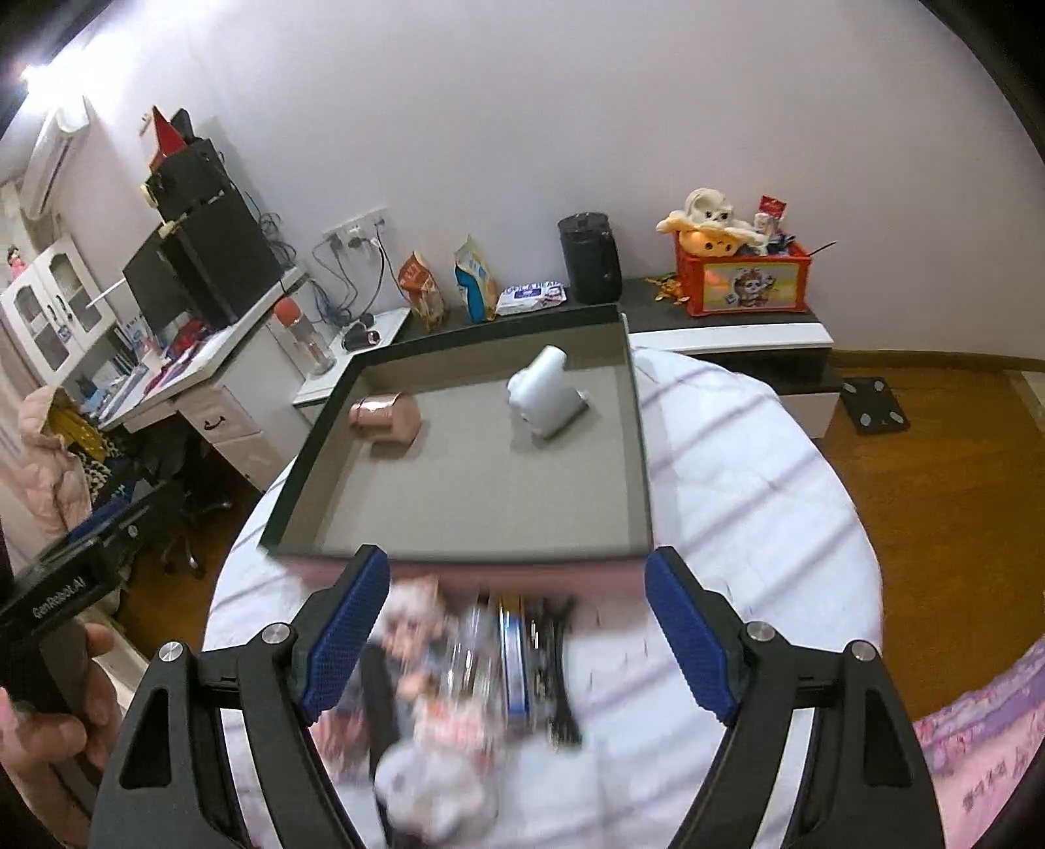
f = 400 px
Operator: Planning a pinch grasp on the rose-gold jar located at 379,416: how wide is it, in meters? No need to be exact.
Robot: 0.04
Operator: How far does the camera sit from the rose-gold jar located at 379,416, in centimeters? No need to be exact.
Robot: 34
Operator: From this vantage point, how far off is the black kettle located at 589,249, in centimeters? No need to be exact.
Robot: 88
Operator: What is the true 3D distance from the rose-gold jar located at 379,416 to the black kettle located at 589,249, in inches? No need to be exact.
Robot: 30
